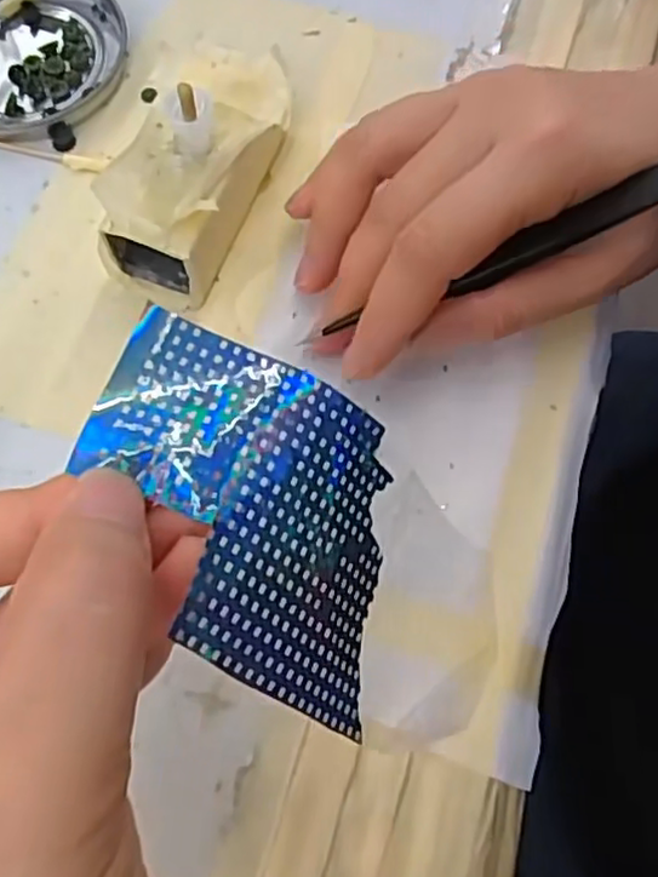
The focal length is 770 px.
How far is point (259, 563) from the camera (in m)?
0.14
